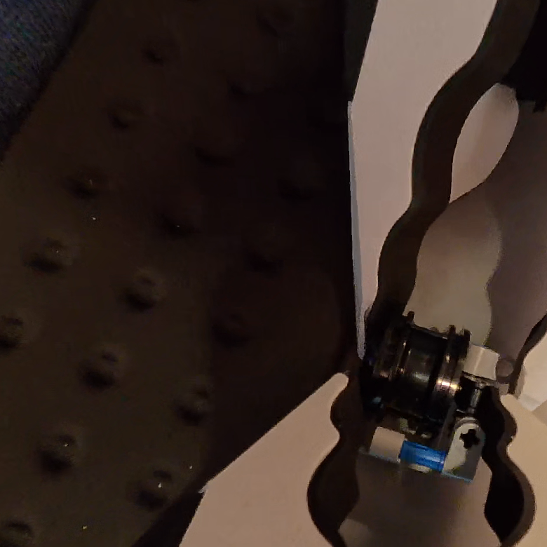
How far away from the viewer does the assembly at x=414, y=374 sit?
I'd estimate 13.2 cm.
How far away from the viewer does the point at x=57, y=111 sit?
I'd estimate 18.1 cm.
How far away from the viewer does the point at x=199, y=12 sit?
I'd estimate 19.0 cm.
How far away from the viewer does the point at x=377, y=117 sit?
I'd estimate 13.4 cm.
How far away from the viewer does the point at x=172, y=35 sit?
I'd estimate 18.8 cm.
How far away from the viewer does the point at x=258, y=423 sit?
I'd estimate 13.9 cm.
